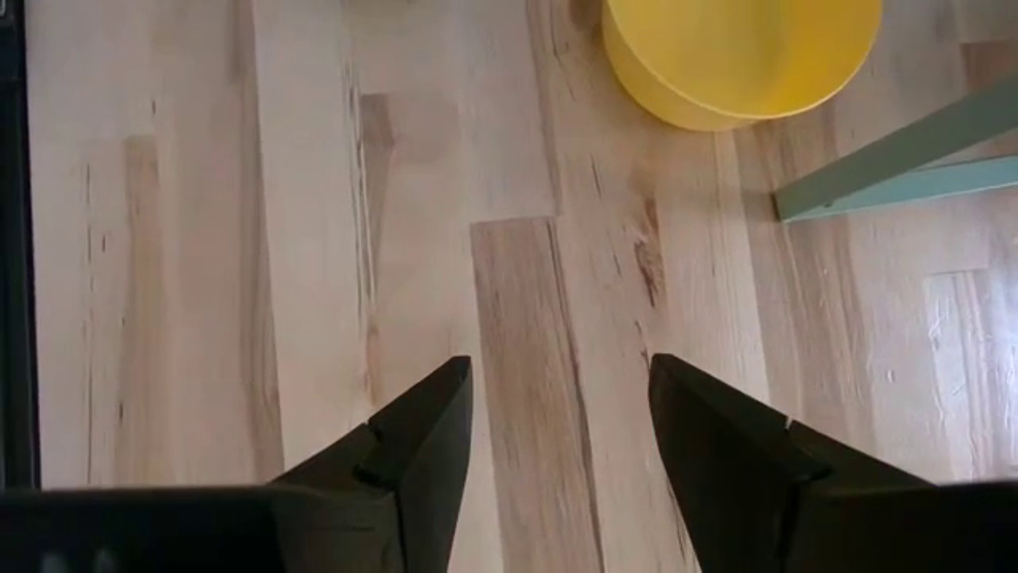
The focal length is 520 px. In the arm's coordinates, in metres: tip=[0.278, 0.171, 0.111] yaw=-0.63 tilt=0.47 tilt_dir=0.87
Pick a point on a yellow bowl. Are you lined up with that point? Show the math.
Yellow bowl: pixel (740, 58)
Going straight down, the gripper lands at: (535, 360)
Error right in the image ≈ 0.101 m
Error up in the image ≈ 0.147 m
Image right, in the arm's axes = (cos(yaw), sin(yaw)) = (cos(-0.63), sin(-0.63)) = (0.808, -0.589)
Image up, in the arm's axes = (-sin(yaw), cos(yaw)) = (0.589, 0.808)
Move = error right × image right + error up × image up = 0.101 × (0.808, -0.589) + 0.147 × (0.589, 0.808) = (0.168, 0.059) m
New position = tip + move = (0.278, 0.171) + (0.168, 0.059) = (0.446, 0.230) m
Distance to move = √(0.168² + 0.059²) = 0.178 m
Lined up (within 0.02 m)? 0.178 ≥ 0.02, so no
